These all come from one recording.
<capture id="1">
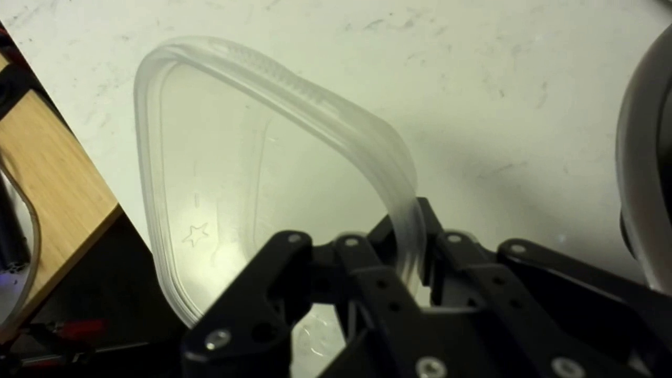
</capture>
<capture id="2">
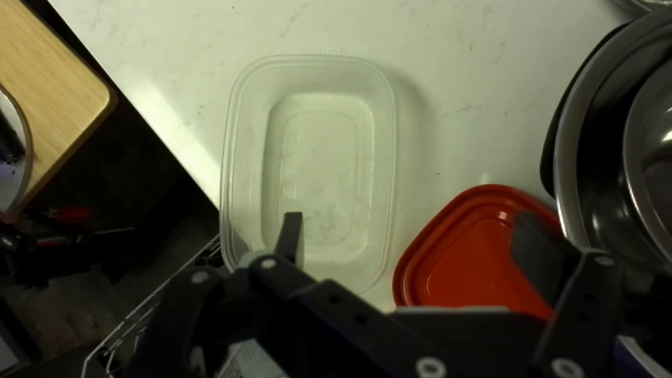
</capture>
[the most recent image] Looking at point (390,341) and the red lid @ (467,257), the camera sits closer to point (390,341).
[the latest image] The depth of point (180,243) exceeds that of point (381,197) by 101.1 cm.
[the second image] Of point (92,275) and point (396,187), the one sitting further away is point (92,275).
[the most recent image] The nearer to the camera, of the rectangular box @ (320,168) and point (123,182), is the rectangular box @ (320,168).
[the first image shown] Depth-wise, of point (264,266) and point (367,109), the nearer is point (264,266).
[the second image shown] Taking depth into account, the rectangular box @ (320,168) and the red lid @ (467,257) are 16.9 cm apart.
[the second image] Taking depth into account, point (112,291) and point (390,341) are 161.1 cm apart.
